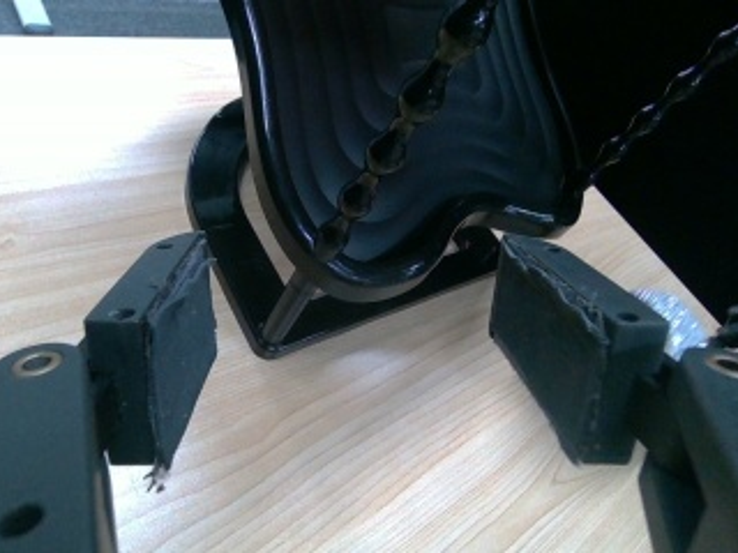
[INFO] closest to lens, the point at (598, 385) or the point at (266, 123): point at (598, 385)
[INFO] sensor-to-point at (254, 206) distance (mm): 388
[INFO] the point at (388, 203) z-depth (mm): 302
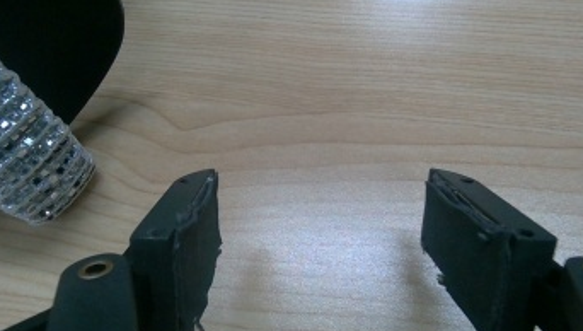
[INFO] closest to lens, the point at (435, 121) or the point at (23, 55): point at (23, 55)
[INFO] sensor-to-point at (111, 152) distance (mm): 154
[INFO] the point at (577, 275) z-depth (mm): 61
